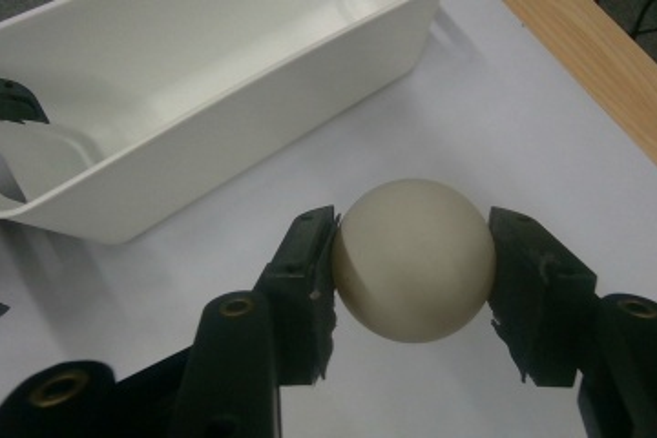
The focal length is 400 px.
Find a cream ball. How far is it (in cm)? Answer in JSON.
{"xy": [415, 261], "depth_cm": 8.7}
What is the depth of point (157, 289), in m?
0.258
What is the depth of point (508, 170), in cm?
29.9
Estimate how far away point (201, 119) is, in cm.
19.7
